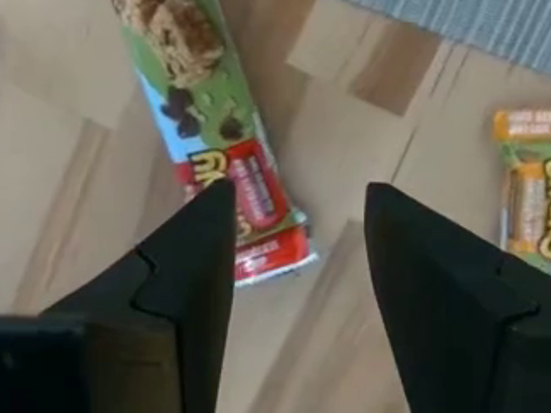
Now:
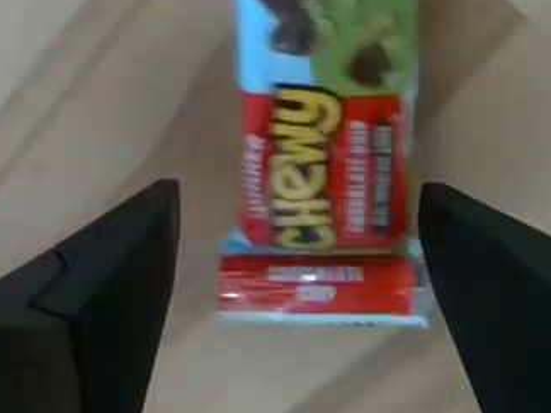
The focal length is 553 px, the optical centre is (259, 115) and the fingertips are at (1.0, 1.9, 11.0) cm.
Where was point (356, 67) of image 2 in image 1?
[224, 132]
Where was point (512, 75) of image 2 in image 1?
[316, 107]
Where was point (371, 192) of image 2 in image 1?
[259, 194]
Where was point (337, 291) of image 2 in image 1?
[267, 258]
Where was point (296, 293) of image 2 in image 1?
[245, 267]
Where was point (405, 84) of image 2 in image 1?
[255, 131]
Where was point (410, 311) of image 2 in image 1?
[309, 254]
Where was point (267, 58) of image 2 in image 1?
[180, 143]
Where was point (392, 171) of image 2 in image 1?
[265, 179]
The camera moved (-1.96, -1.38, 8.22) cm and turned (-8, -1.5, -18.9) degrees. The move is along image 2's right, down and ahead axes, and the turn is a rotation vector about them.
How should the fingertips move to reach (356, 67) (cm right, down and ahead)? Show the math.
Same point in image 1: (224, 132)
Lens distortion: small
Corrected for the turn = (224, 132) rotated by (8, 1.5, 18.9) degrees = (247, 46)
Parallax in x = 247 − 356 = -109 px
Pixels from centre = 247 − 259 = -12 px
Depth = (focal length × move right − pixels from centre × move ahead) ÷ parallax = (553 × (-1.96) − (-12) × 8.22) ÷ (-109) = (-1083.88 − (-98.64)) ÷ (-109) = -985.24 ÷ (-109) = 9.0 cm
Right of the camera = (x − centre x) × depth ÷ focal length = (356 − 259) × 9.0 ÷ 553 = 1.6 cm
Down from the camera = (y − centre y) × depth ÷ focal length = (67 − 115) × 9.0 ÷ 553 = -0.8 cm
From the fingertips = (right, down, depth) − fingertips = (1.6, -0.8, 9.0) − (1.0, 1.9, 11.0) = (0.6, -2.7, -2.0) cm
Between the fingers? no
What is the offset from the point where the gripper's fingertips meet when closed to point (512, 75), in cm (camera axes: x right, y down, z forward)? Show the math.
Same point in image 1: (316, 107)
Lens distortion: small
Corrected for the turn = (316, 107) rotated by (8, 1.5, 18.9) degrees = (343, 52)
Parallax in x = 343 − 512 = -169 px
Pixels from centre = 343 − 259 = 84 px
Depth = (focal length × move right − pixels from centre × move ahead) ÷ parallax = (553 × (-1.96) − 84 × 8.22) ÷ (-169) = (-1083.88 − 690.48) ÷ (-169) = -1774.36 ÷ (-169) = 10.5 cm
Right of the camera = (x − centre x) × depth ÷ focal length = (512 − 259) × 10.5 ÷ 553 = 4.8 cm
Down from the camera = (y − centre y) × depth ÷ focal length = (75 − 115) × 10.5 ÷ 553 = -0.8 cm
From the fingertips = (right, down, depth) − fingertips = (4.8, -0.8, 10.5) − (1.0, 1.9, 11.0) = (3.8, -2.7, -0.5) cm
Between the fingers? no
